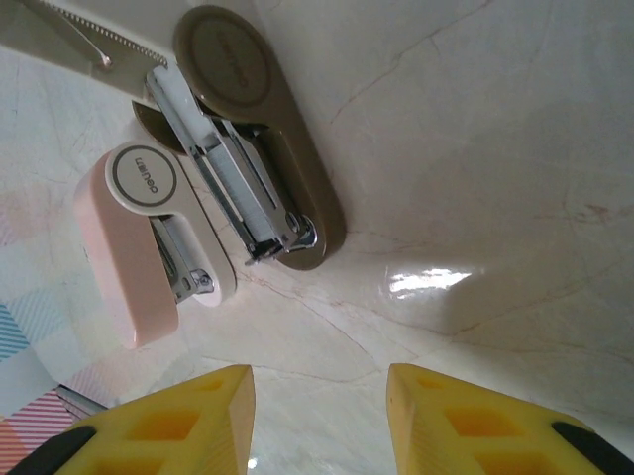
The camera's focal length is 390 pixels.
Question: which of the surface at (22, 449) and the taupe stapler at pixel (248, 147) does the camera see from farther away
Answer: the surface at (22, 449)

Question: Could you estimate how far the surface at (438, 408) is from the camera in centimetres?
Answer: 6.8 centimeters

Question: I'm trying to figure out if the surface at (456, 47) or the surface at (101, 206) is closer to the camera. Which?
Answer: the surface at (456, 47)

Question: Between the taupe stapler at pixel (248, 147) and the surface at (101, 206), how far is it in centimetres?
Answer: 6.0 centimeters

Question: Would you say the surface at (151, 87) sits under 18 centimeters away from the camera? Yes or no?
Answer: yes

